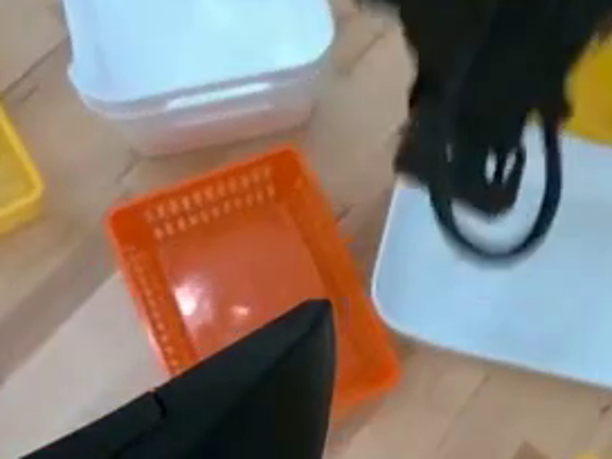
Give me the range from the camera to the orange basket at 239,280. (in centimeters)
I'd estimate 47.3 centimeters.

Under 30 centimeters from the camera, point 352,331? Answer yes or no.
no

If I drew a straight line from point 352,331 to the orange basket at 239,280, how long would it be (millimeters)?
78 millimeters

